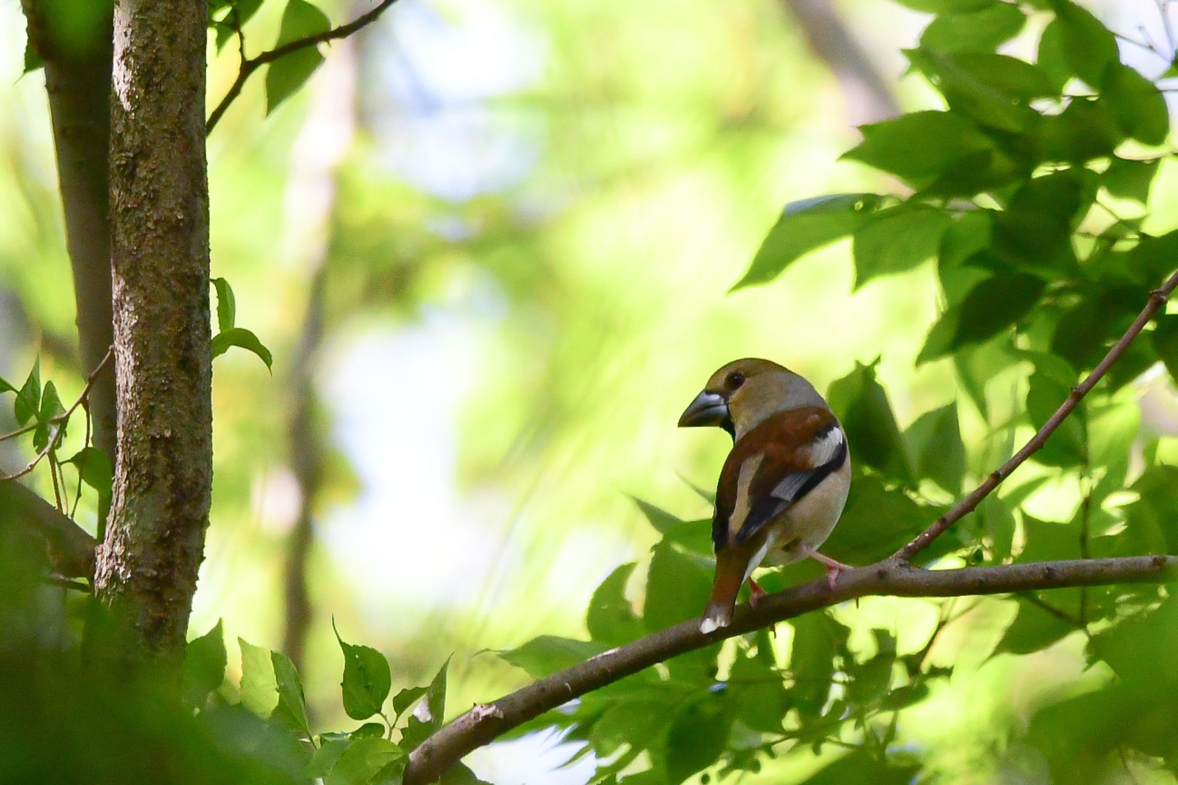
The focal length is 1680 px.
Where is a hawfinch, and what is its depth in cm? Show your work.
Pixel: (771, 476)
Edge pixels: (754, 601), (775, 363)
Size in pixels = √((775 - 754)² + (601 - 363)²) = 239 px
Physical size ≈ 14.5 cm
Depth = focal length × physical size / size in pixels = 1680 × 14.5 / 239 = 101.9 cm
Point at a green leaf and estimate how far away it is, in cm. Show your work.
Pixel: (807, 231)
Edge pixels: (733, 286), (873, 193)
Size in pixels = √((873 - 733)² + (286 - 193)²) = 168 px
Physical size ≈ 8.8 cm
Depth = focal length × physical size / size in pixels = 1680 × 8.8 / 168 = 88.0 cm
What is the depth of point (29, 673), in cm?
44.0
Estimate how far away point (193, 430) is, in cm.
75.4
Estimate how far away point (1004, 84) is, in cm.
85.7
